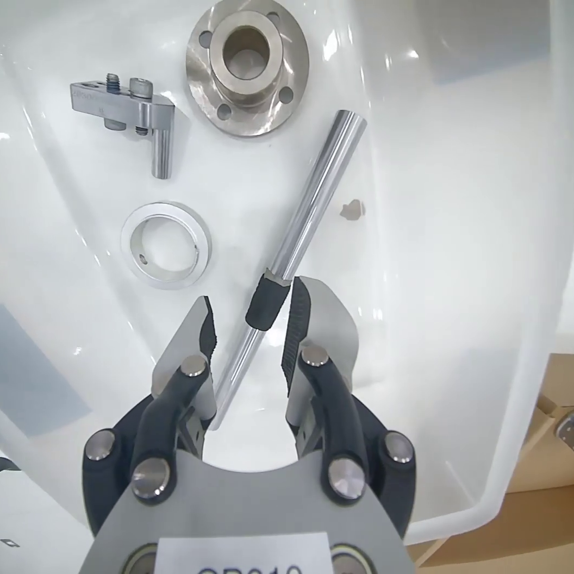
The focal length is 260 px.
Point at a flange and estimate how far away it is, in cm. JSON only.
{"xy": [248, 56], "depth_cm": 12.2}
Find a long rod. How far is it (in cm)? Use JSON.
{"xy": [347, 130], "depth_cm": 13.0}
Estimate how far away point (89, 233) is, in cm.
16.1
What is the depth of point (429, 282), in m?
0.172
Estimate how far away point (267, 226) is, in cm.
16.0
